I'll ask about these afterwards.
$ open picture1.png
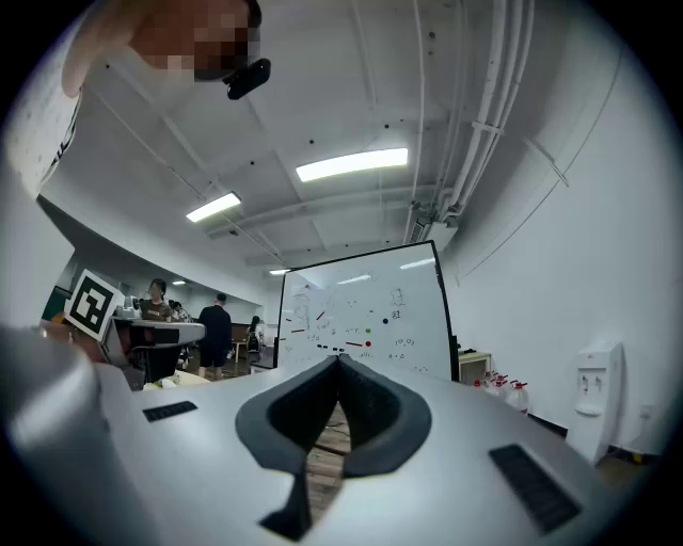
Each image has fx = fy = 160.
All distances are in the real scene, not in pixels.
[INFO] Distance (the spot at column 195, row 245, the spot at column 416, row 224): 505 cm
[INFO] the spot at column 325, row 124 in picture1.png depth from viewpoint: 162 cm
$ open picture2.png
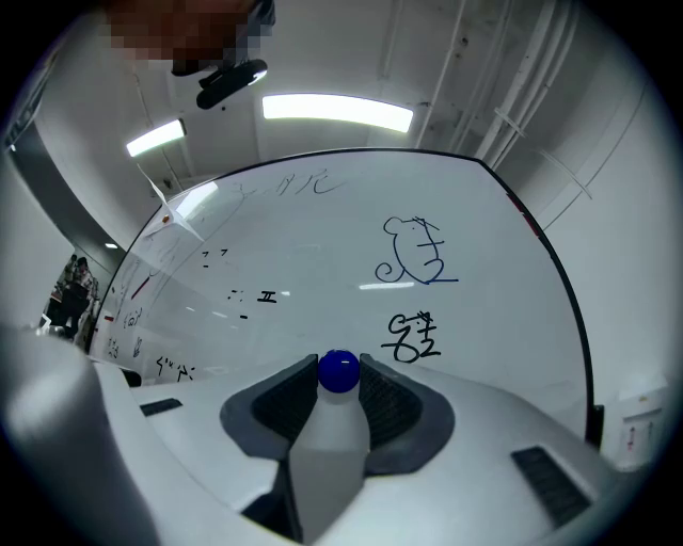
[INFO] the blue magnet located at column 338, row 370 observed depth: 10 cm
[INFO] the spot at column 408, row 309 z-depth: 14 cm
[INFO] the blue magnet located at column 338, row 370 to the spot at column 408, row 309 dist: 8 cm
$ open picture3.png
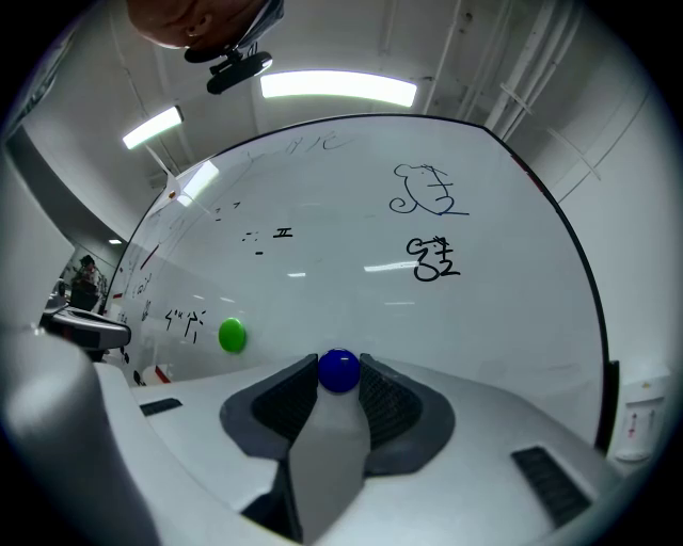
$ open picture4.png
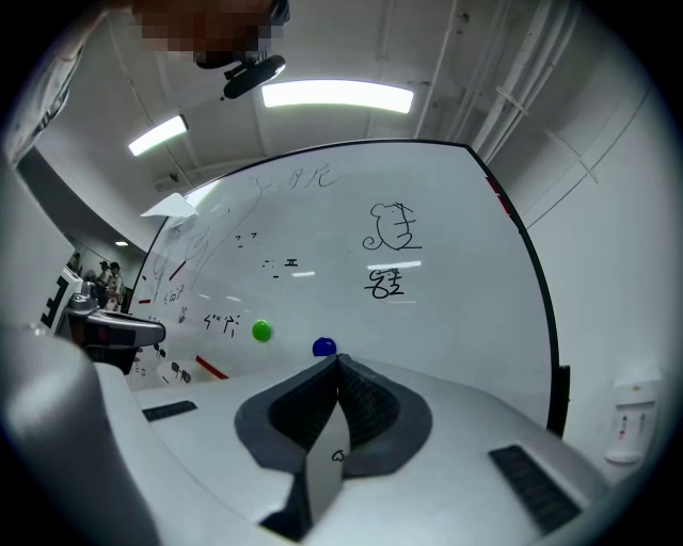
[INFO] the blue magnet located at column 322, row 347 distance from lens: 19 cm
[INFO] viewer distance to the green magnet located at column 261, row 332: 21 cm
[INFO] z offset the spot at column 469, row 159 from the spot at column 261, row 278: 5 cm
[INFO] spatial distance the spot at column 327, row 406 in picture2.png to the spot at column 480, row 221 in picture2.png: 29 cm
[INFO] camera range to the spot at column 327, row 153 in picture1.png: 203 cm
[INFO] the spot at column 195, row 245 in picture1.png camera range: 321 cm
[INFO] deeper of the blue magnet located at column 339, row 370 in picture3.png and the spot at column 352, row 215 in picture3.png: the spot at column 352, row 215 in picture3.png
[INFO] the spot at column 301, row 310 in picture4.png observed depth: 22 cm
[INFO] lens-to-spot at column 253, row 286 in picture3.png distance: 14 cm
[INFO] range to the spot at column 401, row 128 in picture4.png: 144 cm
